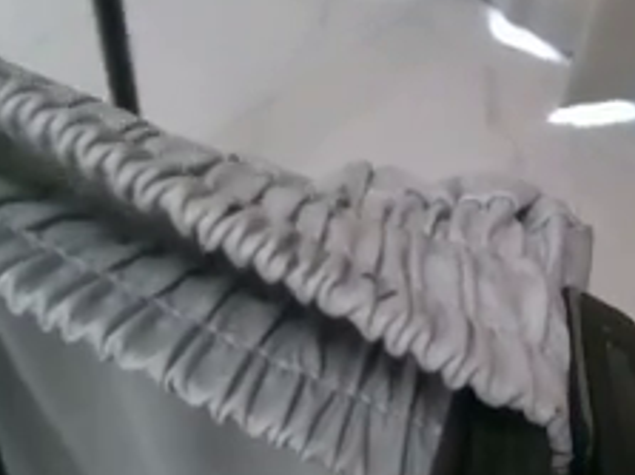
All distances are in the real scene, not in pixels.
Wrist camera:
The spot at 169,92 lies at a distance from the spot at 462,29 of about forty-seven centimetres.
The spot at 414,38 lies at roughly one hundred forty-seven centimetres from the camera.
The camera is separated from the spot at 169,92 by one hundred thirty-seven centimetres.
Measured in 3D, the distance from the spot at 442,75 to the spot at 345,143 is twenty-one centimetres.
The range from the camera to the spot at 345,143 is one hundred thirty-two centimetres.
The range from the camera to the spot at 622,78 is one hundred thirty-two centimetres.
